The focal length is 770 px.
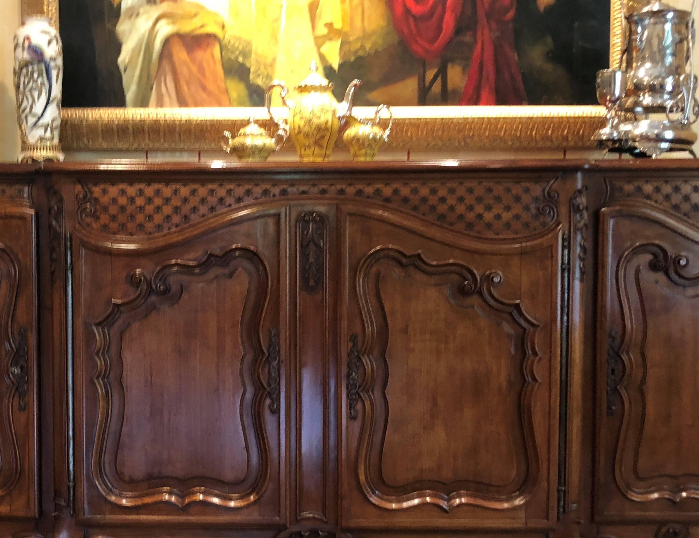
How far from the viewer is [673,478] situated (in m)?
1.88

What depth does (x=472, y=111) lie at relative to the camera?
7.74 ft

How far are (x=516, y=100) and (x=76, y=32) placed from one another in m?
1.36

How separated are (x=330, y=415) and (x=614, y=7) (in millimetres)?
1515

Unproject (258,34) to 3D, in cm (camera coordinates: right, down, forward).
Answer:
(-28, -72, 235)

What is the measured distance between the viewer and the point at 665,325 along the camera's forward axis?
1.86 meters

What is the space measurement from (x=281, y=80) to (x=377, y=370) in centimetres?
102

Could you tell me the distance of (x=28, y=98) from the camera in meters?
2.19

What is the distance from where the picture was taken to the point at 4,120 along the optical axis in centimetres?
241

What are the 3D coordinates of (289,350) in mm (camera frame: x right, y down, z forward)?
(-142, 193, 1794)

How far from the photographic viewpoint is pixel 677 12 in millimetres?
2092

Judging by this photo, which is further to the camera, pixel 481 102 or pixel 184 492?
pixel 481 102

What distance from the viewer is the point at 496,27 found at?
7.70 feet

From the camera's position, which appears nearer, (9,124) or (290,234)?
(290,234)

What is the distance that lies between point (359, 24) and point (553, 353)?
1175 millimetres

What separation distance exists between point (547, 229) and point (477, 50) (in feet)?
2.63

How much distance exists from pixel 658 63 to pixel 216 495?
1.63 meters

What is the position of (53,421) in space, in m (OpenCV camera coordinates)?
(-0.72, 0.37, 1.83)

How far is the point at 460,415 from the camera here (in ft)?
5.96

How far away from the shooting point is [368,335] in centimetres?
179
